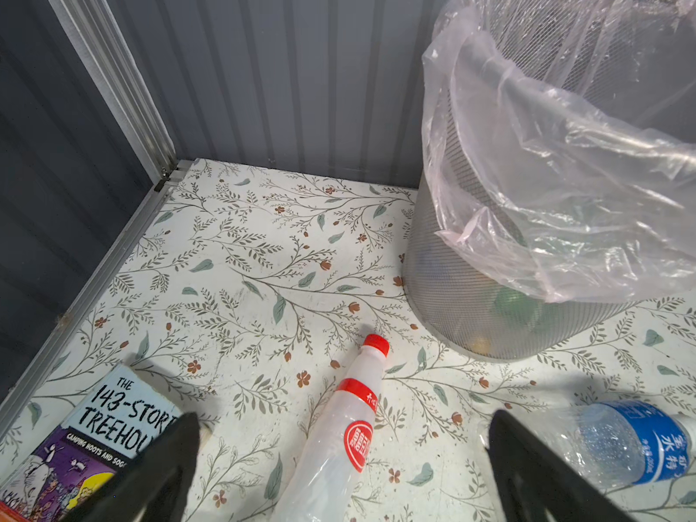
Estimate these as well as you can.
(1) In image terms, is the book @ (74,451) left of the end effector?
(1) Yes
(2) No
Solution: 1
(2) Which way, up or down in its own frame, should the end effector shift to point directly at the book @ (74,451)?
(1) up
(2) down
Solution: 2
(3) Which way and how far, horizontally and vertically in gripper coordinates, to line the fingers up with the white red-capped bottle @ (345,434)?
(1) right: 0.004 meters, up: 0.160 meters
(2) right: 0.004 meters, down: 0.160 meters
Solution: 2
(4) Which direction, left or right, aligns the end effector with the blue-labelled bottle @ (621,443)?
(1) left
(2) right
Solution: 2
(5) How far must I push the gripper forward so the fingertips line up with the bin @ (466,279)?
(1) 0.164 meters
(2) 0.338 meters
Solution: 1
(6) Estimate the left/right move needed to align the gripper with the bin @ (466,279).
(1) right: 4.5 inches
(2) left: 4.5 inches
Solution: 1
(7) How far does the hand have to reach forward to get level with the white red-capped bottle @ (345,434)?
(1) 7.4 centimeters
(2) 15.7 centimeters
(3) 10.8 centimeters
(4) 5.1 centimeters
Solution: 3
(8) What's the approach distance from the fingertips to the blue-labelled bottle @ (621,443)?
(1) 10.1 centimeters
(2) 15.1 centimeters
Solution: 1
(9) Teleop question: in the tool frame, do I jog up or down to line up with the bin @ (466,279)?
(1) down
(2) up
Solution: 1
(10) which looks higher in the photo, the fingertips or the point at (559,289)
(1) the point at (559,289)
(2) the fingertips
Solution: 1
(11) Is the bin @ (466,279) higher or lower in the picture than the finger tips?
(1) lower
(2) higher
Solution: 2
